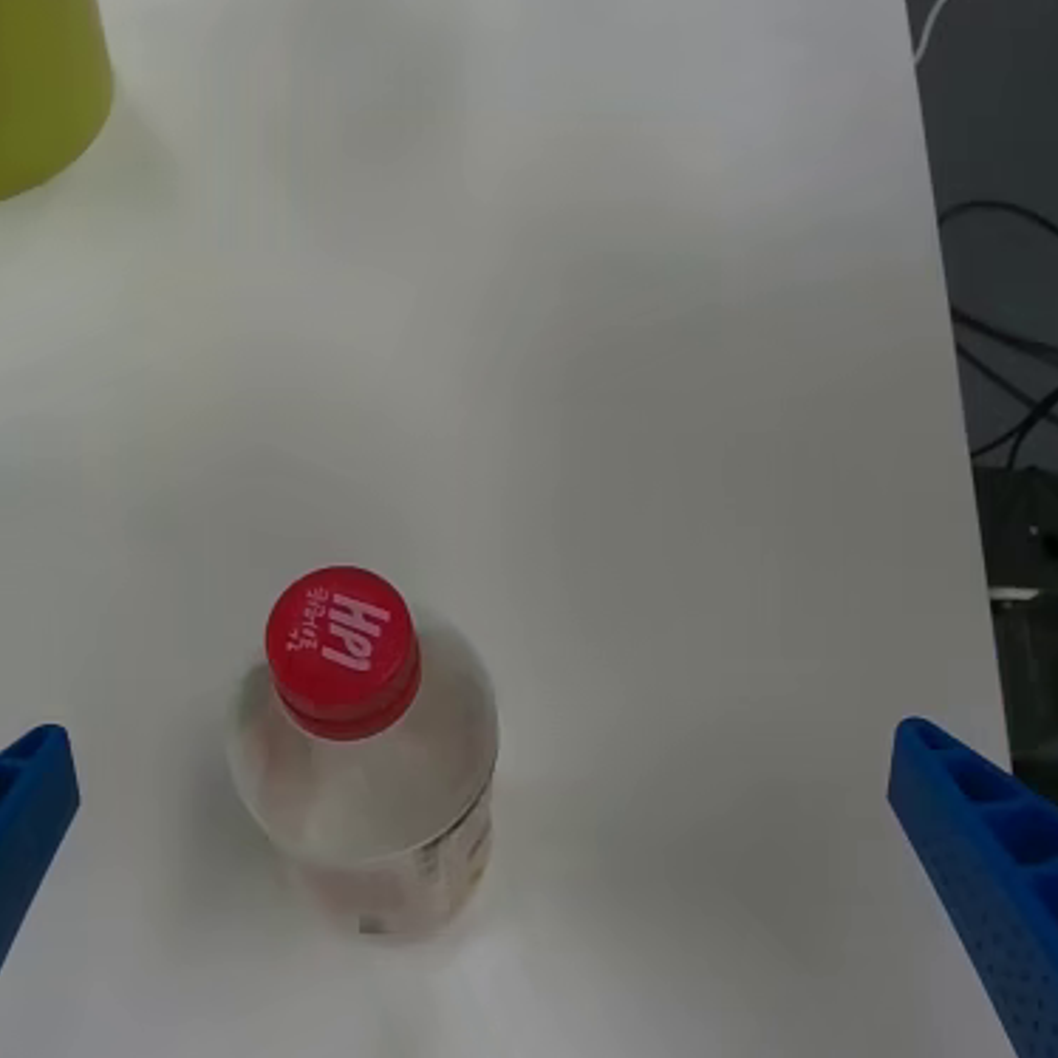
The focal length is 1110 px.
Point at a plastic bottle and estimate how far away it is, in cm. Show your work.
Position in the image: (374, 756)
Opposite edges: (234, 740), (493, 762)
Span in pixels = √((493 - 234)² + (762 - 740)²) = 260 px
Real span ≈ 6.3 cm
Depth = focal length × real span / span in pixels = 1110 × 6.3 / 260 = 26.9 cm
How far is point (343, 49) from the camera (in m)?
0.63
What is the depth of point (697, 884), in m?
0.40
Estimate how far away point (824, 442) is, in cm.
50.3
